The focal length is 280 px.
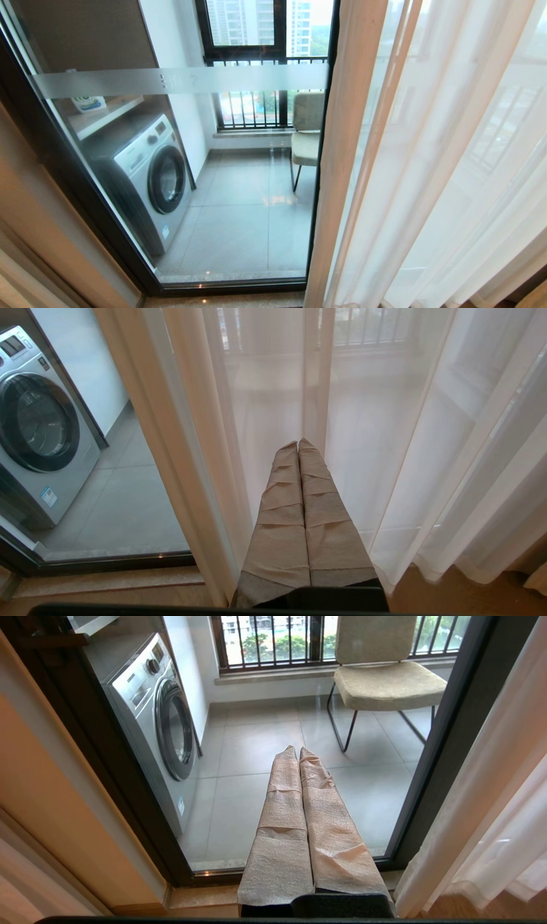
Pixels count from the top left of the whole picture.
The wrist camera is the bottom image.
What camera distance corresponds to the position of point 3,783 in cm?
57.1

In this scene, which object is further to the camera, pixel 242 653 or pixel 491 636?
pixel 242 653

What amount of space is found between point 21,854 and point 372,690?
139.6 centimetres

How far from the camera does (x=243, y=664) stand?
5.677 ft

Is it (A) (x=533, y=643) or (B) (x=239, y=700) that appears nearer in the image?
(A) (x=533, y=643)

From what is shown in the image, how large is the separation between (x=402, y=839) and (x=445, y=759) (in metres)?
0.337

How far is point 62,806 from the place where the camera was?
623 mm

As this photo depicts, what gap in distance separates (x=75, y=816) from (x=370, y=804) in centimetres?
110.9

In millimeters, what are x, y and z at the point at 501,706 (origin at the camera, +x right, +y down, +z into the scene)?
(391, -119, 477)

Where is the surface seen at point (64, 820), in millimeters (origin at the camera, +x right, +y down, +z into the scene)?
(-498, 105, 652)

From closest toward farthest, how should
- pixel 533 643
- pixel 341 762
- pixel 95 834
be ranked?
pixel 533 643, pixel 95 834, pixel 341 762

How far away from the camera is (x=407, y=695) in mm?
1288

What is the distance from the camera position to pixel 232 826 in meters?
1.255

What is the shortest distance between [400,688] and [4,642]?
4.544 feet

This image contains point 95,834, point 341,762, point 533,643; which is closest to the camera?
point 533,643

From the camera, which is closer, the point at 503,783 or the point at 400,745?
the point at 503,783

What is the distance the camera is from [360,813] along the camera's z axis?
49.27 inches

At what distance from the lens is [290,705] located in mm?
1826

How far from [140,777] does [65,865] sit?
14.31 inches

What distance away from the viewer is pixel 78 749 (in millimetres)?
592

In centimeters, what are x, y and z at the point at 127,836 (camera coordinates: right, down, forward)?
(-41.4, 17.0, 77.3)

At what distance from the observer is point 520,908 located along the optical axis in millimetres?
942

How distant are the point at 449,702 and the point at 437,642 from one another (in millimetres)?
1243
